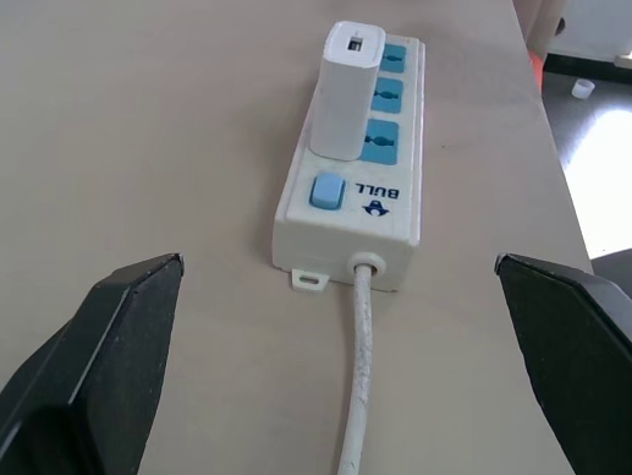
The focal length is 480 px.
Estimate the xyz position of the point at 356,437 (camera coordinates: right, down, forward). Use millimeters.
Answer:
(14, 68, 166)

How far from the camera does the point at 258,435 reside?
0.167 meters

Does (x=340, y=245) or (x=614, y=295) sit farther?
(x=340, y=245)

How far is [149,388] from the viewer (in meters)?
0.081

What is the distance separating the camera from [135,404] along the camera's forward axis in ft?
0.242

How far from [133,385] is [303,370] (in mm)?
116

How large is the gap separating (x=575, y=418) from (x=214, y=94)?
0.886 feet

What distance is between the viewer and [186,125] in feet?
0.902

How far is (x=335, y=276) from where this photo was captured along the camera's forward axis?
0.680 feet

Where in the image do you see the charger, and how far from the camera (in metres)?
(346, 91), 0.190 metres

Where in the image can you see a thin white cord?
(356,414)

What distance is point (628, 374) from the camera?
67 mm

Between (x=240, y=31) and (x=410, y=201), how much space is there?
22.8 cm

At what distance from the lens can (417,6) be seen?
40.8 cm

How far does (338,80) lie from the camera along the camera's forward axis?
0.614 ft

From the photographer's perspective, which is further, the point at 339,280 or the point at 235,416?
the point at 339,280

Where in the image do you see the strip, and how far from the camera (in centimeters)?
(351,195), 20.0 centimeters

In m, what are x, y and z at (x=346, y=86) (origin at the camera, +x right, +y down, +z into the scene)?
(0.012, -0.059, 0.189)

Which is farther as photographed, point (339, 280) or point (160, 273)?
point (339, 280)

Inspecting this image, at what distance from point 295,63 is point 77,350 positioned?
0.299 metres
